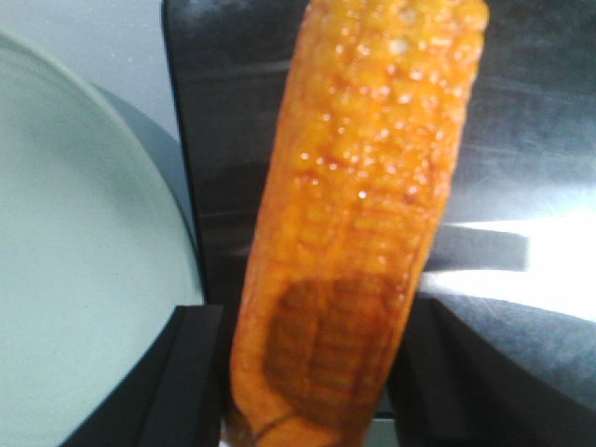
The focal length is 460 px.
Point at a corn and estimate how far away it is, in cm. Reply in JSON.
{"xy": [382, 76], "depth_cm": 8.1}
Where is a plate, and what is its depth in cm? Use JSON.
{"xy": [98, 265], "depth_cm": 18.0}
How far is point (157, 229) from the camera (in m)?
0.168
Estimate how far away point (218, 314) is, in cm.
9.9
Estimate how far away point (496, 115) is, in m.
0.119
